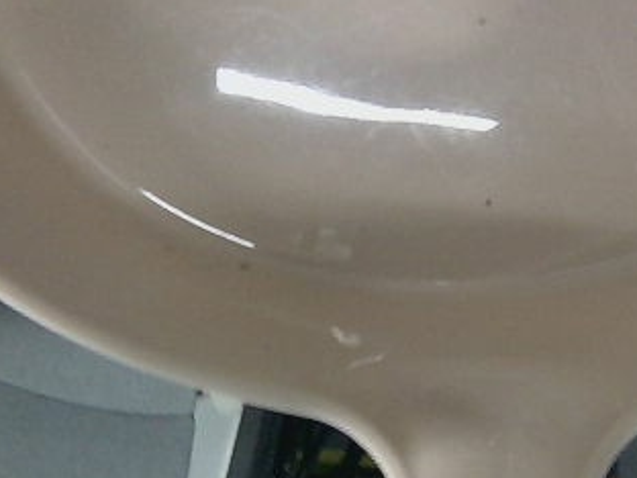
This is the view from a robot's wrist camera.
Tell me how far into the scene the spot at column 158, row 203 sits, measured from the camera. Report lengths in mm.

About 191 millimetres.

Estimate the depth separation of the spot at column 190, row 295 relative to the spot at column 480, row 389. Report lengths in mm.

About 23 millimetres.

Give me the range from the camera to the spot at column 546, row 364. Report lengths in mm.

About 151 millimetres.

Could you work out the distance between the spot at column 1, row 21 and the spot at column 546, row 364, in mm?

About 119 millimetres.

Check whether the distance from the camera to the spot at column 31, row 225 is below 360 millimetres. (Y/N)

Y.

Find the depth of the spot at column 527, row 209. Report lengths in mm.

About 187 millimetres.

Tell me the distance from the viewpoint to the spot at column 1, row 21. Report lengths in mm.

About 186 millimetres.

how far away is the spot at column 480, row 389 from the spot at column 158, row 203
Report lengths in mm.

About 79 millimetres.

